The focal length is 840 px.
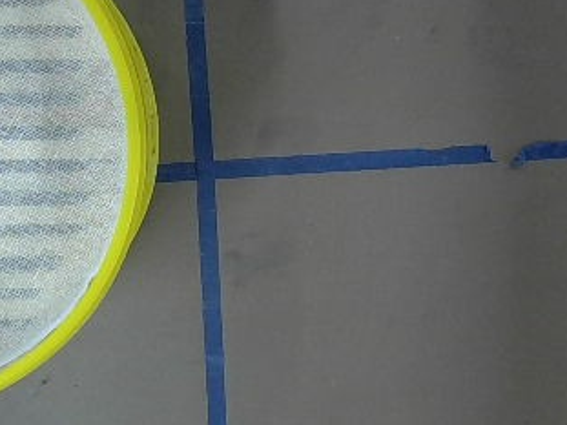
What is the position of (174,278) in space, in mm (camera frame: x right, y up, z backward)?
(-59, -35, -449)

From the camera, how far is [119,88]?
316 millimetres

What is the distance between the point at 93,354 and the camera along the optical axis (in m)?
0.452

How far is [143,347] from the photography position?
1.489 ft

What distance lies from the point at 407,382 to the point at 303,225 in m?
0.106

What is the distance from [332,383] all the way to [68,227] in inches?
7.39

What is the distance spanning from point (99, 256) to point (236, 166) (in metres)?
0.113

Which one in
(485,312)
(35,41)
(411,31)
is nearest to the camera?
(35,41)

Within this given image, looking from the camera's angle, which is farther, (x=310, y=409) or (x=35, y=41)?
(x=310, y=409)

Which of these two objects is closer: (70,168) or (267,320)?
(70,168)

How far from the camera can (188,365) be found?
0.458 meters

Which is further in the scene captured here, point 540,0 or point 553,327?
point 553,327

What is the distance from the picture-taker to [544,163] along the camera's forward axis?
1.511 ft

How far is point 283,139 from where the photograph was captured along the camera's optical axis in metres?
0.444

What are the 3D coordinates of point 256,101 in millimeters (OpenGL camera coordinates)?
(-14, 58, -439)

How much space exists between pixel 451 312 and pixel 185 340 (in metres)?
0.146

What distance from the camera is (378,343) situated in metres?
0.467

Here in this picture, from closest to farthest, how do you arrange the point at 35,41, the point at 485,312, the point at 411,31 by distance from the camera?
the point at 35,41 → the point at 411,31 → the point at 485,312

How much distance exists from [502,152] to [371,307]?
109 mm

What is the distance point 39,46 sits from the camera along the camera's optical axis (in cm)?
33.8

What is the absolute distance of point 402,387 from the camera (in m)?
0.472

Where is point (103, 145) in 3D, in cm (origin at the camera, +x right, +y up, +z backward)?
(-7.5, 2.8, -34.5)

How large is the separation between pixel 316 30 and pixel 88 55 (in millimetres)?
141
